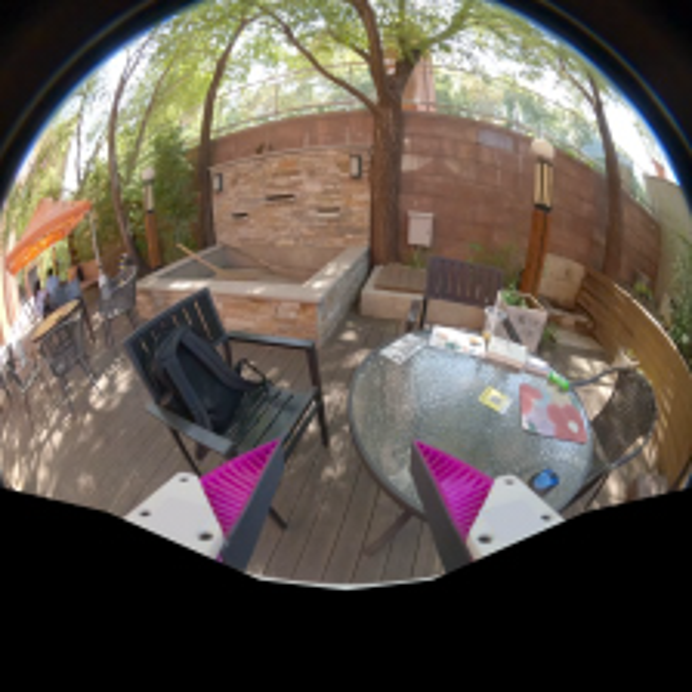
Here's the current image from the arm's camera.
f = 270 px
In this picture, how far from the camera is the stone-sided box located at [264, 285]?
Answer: 2.24 metres.
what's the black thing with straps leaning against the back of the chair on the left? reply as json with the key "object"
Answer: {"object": "backpack"}
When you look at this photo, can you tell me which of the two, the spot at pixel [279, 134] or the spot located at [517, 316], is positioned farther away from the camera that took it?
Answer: The spot at pixel [279, 134].
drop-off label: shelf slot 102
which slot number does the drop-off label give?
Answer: the label gives slot 102.
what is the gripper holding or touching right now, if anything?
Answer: nothing, it's empty
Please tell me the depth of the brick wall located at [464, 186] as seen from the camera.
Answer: 2.83 metres.
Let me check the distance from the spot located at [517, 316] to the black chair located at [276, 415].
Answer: 1.86 metres.
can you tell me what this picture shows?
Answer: an outdoor patio with wooden decking, a round glass table with a few items on it, several dark chairs, trees and a brick wall behind, seen from above a gripper with pink inner fingers.
